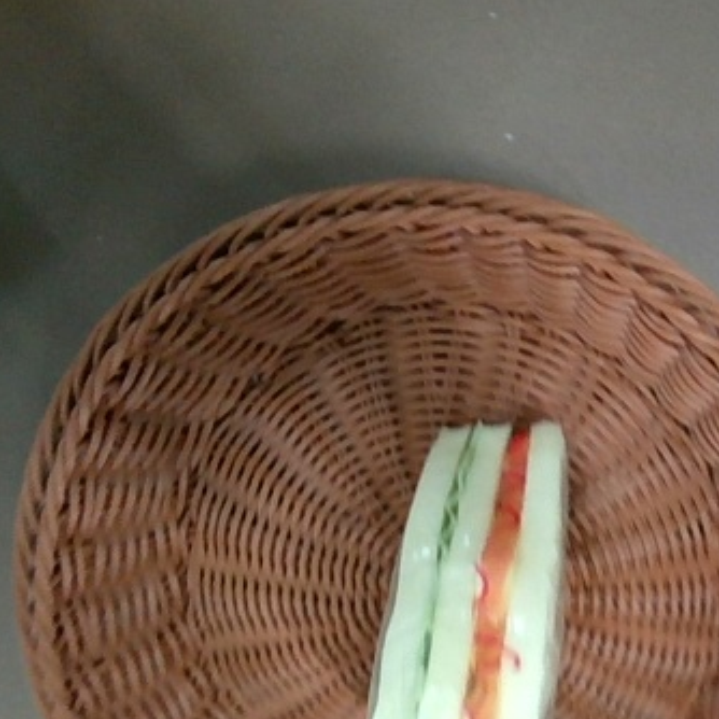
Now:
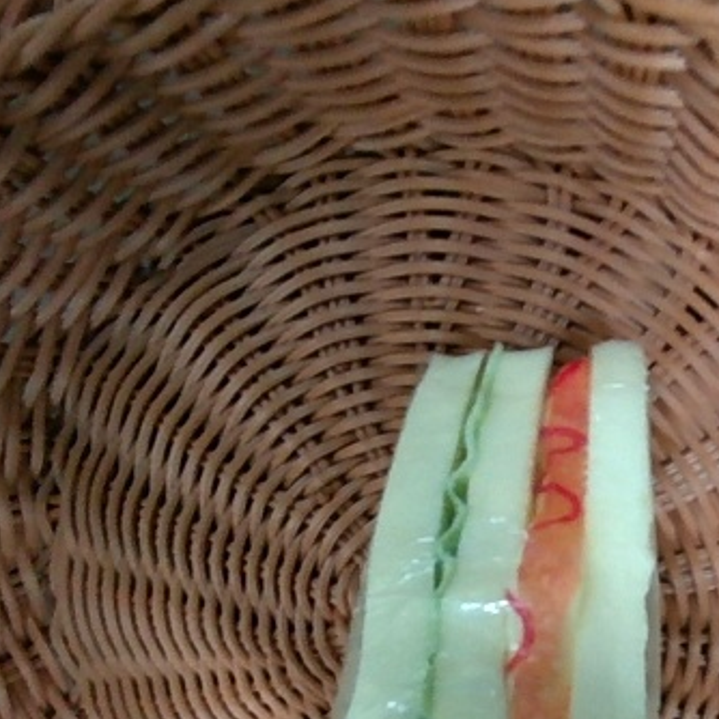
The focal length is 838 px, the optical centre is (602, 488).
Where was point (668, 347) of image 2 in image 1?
[582, 418]
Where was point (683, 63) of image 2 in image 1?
[578, 270]
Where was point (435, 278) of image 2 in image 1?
[439, 382]
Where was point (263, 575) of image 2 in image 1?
[334, 571]
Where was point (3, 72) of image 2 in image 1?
[200, 287]
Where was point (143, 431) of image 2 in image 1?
[253, 482]
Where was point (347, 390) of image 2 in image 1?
[387, 452]
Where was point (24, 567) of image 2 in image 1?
[171, 574]
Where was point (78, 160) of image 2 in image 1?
[228, 324]
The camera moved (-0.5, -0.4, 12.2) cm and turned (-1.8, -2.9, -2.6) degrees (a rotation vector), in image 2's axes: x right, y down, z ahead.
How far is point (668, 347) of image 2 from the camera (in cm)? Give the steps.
In image 1: (582, 418)
Lens distortion: small
Without the rotation = (582, 418) rotated by (1.8, 2.9, 2.6) degrees = (628, 392)
Disparity in y = 392 - 347 = 45 px
Pixels from centre = 392 - 488 = -96 px
Depth = (focal length * move down - pixels from centre * move ahead) / disparity = (838 * (-0.4) - (-96) * 12.2) / 45 = (-335.2 - (-1171.2)) / 45 = 836 / 45 = 18.6 cm
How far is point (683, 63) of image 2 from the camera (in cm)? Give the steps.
In image 1: (578, 270)
Lens distortion: small
Without the rotation = (578, 270) rotated by (1.8, 2.9, 2.6) degrees = (631, 242)
Disparity in y = 242 - 63 = 179 px
Pixels from centre = 242 - 488 = -246 px
Depth = (focal length * move down - pixels from centre * move ahead) / disparity = (838 * (-0.4) - (-246) * 12.2) / 179 = (-335.2 - (-3001.2)) / 179 = 2666 / 179 = 14.9 cm
